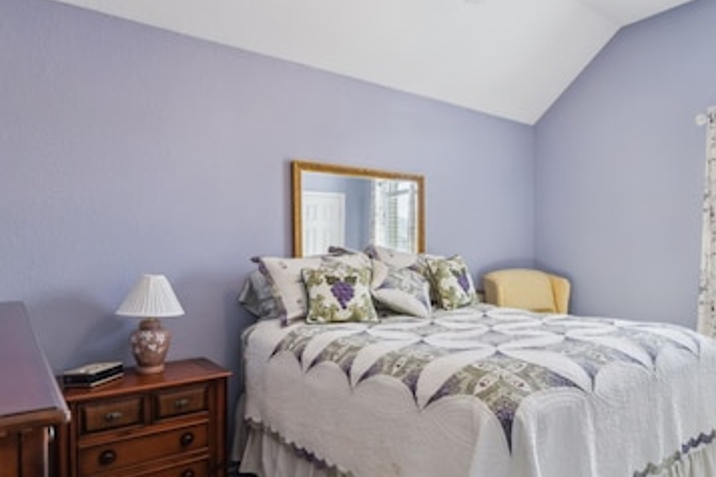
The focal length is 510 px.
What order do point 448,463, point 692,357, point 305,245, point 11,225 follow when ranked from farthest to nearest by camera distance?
point 305,245, point 11,225, point 692,357, point 448,463

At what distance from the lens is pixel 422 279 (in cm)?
307

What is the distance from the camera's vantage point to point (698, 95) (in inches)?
128

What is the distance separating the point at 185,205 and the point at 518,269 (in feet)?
8.78

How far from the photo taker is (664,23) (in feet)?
11.5

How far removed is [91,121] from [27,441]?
2406 mm

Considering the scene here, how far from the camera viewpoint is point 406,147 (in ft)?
12.4

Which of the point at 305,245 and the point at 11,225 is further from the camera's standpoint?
the point at 305,245

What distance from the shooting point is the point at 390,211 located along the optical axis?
11.9 ft

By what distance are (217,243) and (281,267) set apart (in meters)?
0.45

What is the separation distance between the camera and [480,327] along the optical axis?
2.30m

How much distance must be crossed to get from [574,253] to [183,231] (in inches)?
119

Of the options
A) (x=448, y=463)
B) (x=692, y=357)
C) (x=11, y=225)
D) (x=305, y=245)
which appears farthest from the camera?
(x=305, y=245)

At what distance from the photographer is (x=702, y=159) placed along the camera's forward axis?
3210mm

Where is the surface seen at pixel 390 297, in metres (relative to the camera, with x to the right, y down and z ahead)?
(0.20, 0.34, 2.88)

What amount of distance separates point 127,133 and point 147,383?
129cm

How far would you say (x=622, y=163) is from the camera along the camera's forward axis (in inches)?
148

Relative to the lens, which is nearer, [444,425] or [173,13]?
[444,425]

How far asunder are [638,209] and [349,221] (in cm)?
222

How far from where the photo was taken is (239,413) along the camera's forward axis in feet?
9.34

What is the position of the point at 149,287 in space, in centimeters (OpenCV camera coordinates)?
(-92, 24, 255)

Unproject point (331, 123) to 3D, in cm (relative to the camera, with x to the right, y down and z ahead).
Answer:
(-13, -75, 347)

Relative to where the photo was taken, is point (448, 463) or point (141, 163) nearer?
point (448, 463)
